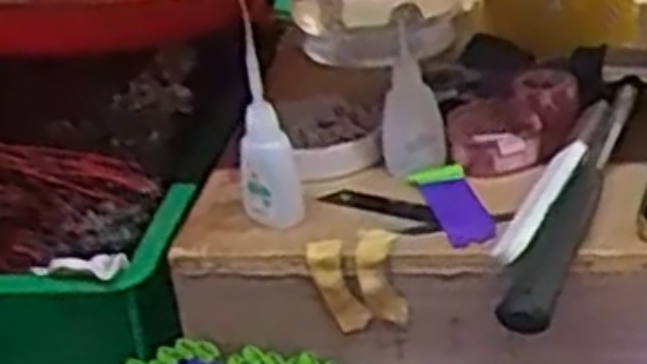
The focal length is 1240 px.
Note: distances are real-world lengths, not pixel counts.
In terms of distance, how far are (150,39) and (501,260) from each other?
0.352m

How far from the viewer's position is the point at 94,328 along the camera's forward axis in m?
0.667

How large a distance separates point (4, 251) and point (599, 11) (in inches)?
15.84

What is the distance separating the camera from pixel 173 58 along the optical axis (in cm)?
86.9

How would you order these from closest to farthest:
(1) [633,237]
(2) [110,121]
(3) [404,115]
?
(1) [633,237] < (3) [404,115] < (2) [110,121]

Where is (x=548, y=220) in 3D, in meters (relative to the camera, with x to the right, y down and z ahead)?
(0.111, 0.019, 0.606)

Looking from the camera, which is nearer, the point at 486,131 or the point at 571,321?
the point at 571,321

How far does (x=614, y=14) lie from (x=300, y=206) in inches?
10.80

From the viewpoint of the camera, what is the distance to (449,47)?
2.844ft

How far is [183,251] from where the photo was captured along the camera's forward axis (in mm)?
654

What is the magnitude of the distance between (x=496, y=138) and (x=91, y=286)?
0.761ft

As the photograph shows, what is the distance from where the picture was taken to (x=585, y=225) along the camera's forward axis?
61.9 centimetres

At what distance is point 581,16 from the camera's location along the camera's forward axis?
803 mm

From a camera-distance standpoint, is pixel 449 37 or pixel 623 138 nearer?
pixel 623 138

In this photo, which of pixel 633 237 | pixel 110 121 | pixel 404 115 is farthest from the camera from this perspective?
pixel 110 121

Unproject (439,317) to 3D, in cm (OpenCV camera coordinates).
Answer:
(6.0, 7.0, 63.9)

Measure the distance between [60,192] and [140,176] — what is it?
0.050 m

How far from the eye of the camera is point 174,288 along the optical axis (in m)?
0.654

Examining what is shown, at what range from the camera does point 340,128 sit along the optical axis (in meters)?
0.746

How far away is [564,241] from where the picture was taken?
59.8 cm

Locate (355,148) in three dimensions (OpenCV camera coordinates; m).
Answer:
(0.018, -0.019, 0.705)

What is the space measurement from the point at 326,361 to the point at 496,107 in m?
0.178

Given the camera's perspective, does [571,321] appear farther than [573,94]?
No
